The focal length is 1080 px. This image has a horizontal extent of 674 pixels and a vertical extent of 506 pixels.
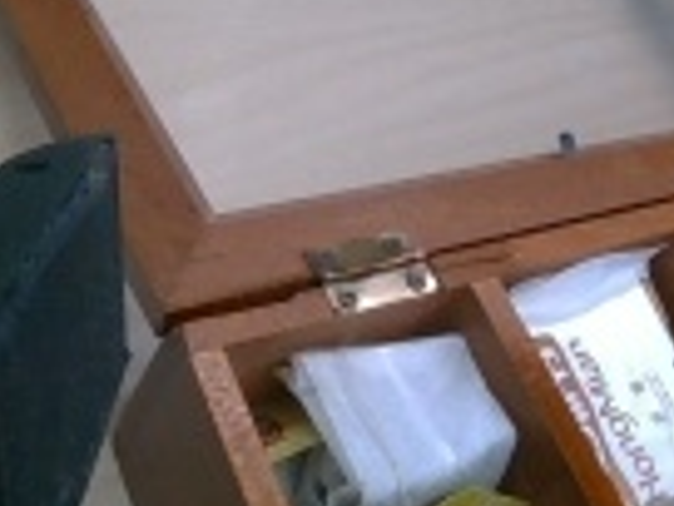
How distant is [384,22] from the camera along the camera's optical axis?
0.33 metres

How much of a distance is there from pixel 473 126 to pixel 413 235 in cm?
10.7

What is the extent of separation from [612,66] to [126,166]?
208mm

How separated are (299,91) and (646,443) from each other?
0.13 meters

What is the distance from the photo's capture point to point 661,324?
249 mm

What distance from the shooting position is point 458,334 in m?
0.22

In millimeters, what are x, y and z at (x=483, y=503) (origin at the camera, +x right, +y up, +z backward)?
(26, -45, -199)

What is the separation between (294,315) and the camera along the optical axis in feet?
0.64

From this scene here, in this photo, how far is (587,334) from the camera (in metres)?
0.24

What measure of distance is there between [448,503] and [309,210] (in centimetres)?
6.2

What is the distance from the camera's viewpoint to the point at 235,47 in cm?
29.8

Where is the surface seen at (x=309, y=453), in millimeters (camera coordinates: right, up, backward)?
(-5, -37, -206)

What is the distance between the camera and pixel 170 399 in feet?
0.63

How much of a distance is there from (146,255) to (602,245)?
0.10 meters

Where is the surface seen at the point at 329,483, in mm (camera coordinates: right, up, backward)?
(-1, -41, -199)

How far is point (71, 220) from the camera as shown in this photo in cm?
8.7

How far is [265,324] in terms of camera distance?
0.19 metres

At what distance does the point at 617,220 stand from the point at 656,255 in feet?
0.05
